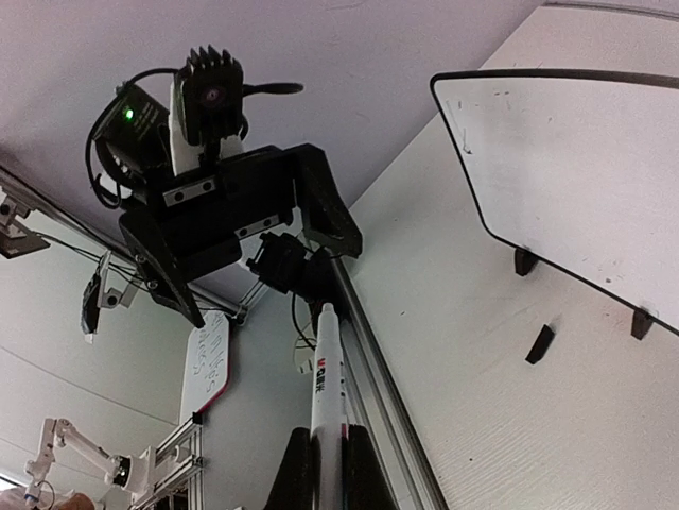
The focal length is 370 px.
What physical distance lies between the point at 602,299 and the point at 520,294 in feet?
0.324

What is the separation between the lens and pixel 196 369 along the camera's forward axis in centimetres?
91.9

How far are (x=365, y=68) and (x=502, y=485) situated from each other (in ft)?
2.278

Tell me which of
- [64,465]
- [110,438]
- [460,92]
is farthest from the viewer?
[64,465]

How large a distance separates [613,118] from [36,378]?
211.9 centimetres

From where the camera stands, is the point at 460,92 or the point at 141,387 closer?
the point at 460,92

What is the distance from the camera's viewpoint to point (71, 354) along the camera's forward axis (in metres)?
1.313

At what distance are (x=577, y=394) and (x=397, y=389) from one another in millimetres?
231

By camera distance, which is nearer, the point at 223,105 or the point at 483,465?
the point at 223,105

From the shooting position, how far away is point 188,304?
189 mm

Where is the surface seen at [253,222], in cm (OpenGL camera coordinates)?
(-5.6, 2.4, -25.7)

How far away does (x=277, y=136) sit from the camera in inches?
26.87

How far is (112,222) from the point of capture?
0.682 m

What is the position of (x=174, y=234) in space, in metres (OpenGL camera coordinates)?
(-0.106, 0.014, -0.231)

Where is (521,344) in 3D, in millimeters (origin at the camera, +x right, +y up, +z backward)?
(203, -95, -348)

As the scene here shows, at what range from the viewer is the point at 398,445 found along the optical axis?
15.31 inches

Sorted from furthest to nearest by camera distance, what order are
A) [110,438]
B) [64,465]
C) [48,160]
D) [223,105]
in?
[64,465]
[110,438]
[48,160]
[223,105]

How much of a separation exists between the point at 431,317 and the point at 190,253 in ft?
1.090

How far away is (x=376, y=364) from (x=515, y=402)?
8.19 inches

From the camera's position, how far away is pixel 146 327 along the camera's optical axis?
4.463 ft

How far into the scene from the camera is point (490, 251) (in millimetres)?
441

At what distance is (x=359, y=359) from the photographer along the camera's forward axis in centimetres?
51.3
